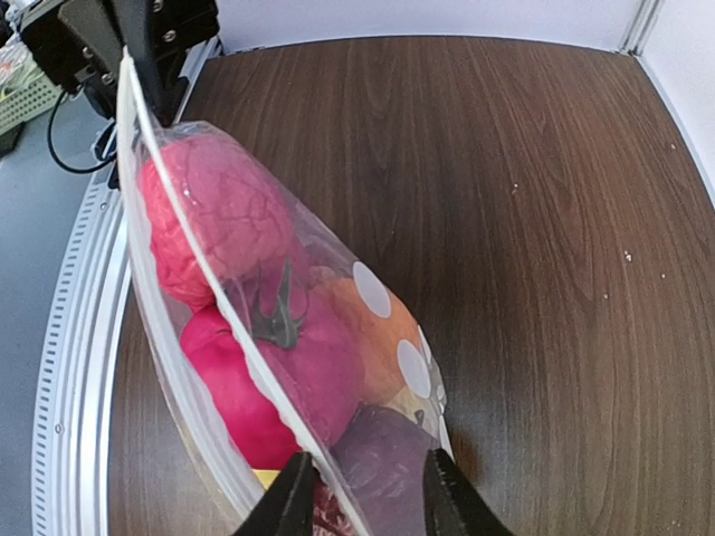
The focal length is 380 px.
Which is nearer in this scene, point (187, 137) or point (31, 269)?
point (187, 137)

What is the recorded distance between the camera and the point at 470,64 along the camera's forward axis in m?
0.442

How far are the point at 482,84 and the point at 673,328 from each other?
36.0cm

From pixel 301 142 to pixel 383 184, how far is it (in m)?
0.112

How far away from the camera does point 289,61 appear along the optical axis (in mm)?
472

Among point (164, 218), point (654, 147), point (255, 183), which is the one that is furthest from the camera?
point (654, 147)

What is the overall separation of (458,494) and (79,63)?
0.246 m

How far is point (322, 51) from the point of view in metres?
0.476

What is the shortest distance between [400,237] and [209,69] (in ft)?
1.331

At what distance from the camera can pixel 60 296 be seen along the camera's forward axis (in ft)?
1.175

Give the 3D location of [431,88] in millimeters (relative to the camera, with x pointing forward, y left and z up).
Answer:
(426, -84, 217)

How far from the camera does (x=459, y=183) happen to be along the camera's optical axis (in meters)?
0.368

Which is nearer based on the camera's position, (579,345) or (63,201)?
(579,345)

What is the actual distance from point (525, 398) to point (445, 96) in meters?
0.344

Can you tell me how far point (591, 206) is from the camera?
0.346 meters

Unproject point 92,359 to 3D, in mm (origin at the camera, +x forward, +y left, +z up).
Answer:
(325, 289, -100)

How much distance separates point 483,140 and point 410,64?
0.157m

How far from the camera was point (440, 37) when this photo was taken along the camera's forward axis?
0.471m

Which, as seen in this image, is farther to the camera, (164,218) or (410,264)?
(410,264)

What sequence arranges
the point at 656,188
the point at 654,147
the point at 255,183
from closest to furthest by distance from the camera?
the point at 255,183 < the point at 656,188 < the point at 654,147

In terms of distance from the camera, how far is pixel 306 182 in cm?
38.4

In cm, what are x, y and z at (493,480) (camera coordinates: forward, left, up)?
(25.9, -10.5, -17.3)

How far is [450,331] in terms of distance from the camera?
1.023 feet
